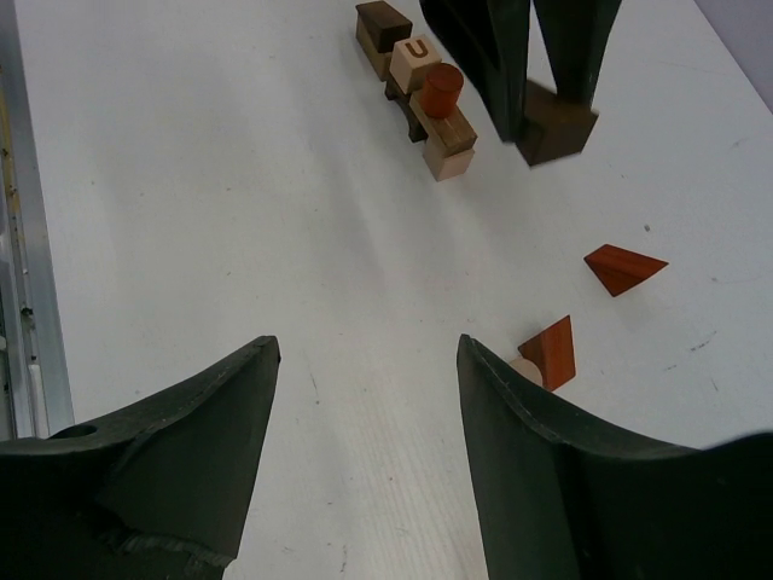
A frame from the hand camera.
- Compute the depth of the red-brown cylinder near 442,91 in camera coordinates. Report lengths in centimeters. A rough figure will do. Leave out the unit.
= 35
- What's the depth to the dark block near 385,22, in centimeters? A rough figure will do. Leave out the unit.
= 40
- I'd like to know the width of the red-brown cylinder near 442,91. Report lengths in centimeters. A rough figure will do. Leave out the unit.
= 3
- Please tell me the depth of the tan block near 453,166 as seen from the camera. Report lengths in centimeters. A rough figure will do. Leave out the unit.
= 40
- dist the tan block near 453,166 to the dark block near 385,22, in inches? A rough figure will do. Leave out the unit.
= 5
